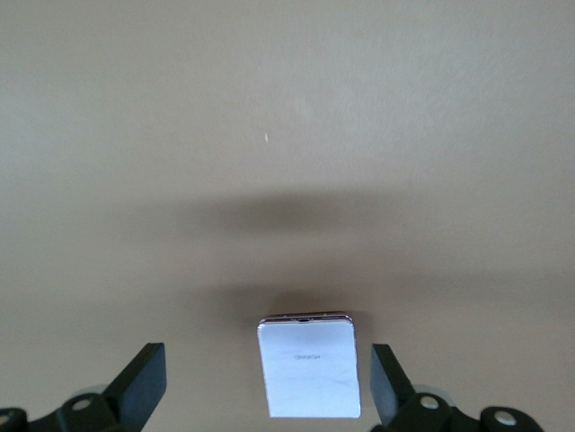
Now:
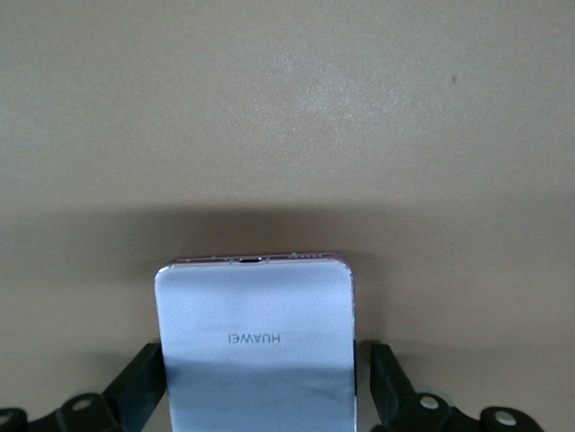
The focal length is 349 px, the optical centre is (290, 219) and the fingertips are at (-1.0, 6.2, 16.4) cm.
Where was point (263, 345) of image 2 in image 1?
[312, 360]
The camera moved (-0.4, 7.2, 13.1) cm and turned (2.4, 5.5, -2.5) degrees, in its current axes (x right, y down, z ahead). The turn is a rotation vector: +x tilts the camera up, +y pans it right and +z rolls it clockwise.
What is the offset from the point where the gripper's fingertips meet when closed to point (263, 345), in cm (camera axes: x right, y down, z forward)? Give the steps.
Match in image 1: (312, 360)
Lens distortion: small
Without the rotation = (312, 360) rotated by (-2.4, -5.5, 2.5) degrees = (272, 377)
Parallax in y = 377 − 345 = 32 px
Pixels from centre = 377 − 219 = 158 px
Depth = (focal length × move down − pixels from centre × move ahead) / parallax = (349 × 7.2 − 158 × 13.1) / 32 = (2512.8 − 2069.8) / 32 = 443 / 32 = 13.8 cm
Right of the camera = (x − centre x) × depth / focal length = (263 − 290) × 13.8 / 349 = -1.1 cm
Down from the camera = (y − centre y) × depth / focal length = (345 − 219) × 13.8 / 349 = 5.0 cm
Offset = (right, down, depth) − fingertips = (-1.1, 5.0, 13.8) − (-1.0, 6.2, 16.4) = (-0.1, -1.2, -2.6) cm
Would the fingertips close on that exact spot? maybe
